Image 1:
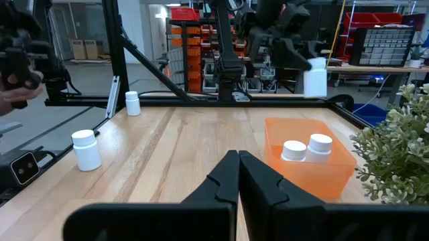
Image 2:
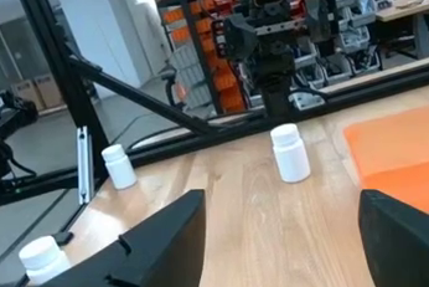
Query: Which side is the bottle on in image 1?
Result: Left
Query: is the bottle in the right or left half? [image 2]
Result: Right
